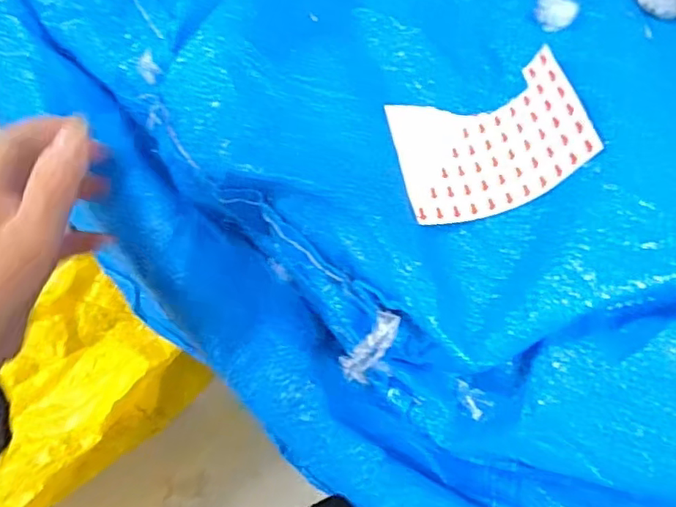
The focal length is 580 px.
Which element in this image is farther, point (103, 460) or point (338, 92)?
point (103, 460)

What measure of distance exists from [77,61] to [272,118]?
160 mm

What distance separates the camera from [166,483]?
0.756m

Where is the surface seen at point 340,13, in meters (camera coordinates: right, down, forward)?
(0.002, -0.151, 0.362)

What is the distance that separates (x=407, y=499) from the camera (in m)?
0.278

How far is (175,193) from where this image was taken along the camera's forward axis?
0.340 m

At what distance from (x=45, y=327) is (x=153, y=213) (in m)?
0.395

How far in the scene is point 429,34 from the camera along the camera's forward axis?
0.351 meters

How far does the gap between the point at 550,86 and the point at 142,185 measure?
0.767 feet

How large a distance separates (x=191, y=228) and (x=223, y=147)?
0.057 meters

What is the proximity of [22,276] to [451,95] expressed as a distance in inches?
9.35

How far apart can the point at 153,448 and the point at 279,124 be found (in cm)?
60.6

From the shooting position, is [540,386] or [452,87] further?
[452,87]

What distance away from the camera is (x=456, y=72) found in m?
0.336

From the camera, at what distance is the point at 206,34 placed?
1.045 ft

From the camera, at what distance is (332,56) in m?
0.339

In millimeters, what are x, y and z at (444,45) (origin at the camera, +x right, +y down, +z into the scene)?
(64, -126, 346)

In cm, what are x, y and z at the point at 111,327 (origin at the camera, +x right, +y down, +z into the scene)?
(-25.2, 8.2, 65.2)

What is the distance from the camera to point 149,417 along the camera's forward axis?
71.2 cm

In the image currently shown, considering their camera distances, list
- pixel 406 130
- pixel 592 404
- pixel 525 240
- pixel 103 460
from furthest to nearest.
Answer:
pixel 103 460 > pixel 406 130 > pixel 525 240 > pixel 592 404

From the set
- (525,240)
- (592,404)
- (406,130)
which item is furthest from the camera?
(406,130)

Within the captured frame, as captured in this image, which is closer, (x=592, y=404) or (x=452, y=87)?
(x=592, y=404)

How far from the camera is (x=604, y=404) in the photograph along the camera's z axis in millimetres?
241
